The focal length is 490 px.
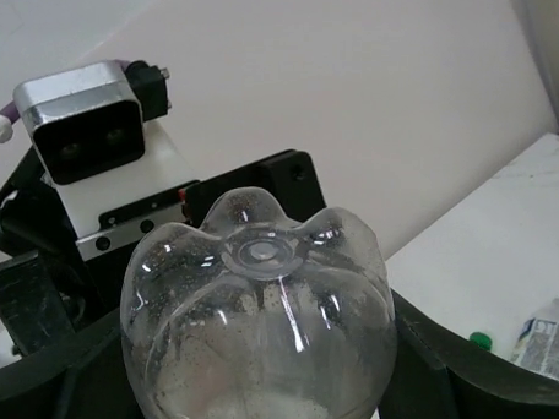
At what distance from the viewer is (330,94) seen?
0.737m

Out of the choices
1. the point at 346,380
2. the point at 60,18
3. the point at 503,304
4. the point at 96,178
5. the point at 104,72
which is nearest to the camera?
the point at 346,380

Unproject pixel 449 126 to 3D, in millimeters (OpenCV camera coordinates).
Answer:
(286, -139, 817)

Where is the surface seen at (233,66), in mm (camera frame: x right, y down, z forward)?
(-64, -197, 682)

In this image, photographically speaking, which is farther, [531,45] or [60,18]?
[531,45]

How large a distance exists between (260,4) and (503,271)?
20.17 inches

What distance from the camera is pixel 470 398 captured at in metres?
0.064

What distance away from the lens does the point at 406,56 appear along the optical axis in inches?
29.55

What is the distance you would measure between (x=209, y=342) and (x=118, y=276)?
14.2cm

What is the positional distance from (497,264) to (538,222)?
0.094m

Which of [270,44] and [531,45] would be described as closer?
[270,44]

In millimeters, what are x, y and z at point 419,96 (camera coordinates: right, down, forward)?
(225, -181, 781)

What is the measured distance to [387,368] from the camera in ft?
0.330

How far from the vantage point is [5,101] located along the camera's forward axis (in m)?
0.618

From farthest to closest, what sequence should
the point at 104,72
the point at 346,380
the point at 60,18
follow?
the point at 60,18 > the point at 104,72 > the point at 346,380

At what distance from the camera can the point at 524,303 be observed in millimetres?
650

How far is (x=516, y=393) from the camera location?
2.46 inches

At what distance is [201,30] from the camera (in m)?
0.652

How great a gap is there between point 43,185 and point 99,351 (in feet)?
0.629

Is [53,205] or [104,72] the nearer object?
[104,72]

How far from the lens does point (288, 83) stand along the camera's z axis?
0.713 metres

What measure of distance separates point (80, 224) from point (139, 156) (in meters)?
0.040

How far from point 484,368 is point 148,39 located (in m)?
0.644
